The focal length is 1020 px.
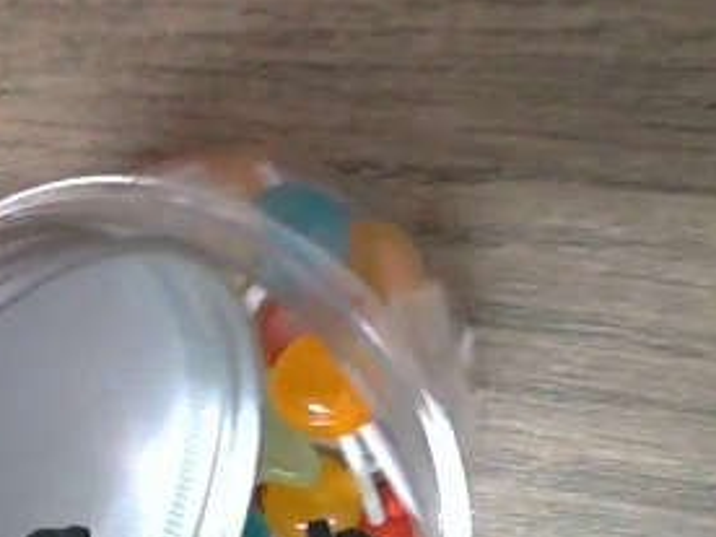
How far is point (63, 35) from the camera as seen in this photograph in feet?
0.566

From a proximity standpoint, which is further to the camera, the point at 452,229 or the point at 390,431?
the point at 452,229

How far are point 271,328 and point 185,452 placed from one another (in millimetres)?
19

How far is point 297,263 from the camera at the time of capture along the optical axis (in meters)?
0.116

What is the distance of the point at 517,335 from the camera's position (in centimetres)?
17.0

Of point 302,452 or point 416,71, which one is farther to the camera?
point 416,71

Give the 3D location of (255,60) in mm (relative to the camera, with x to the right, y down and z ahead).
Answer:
(-17, -35, 168)

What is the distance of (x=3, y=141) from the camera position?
0.584 feet

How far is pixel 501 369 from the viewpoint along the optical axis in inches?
6.76

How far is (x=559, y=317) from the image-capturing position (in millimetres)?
169

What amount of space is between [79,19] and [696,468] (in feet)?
0.411

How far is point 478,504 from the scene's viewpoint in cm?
17.7

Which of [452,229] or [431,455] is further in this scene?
[452,229]

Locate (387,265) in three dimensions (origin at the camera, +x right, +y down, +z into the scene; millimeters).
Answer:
(4, 0, 143)

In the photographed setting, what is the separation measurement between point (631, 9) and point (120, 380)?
9.5cm

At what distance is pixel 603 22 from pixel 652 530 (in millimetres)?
80

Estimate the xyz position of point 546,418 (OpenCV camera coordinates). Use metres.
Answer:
(0.029, 0.024, 0.172)

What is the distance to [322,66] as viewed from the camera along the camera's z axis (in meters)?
0.167

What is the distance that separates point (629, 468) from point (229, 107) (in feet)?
0.285

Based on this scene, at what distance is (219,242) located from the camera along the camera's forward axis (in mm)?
115
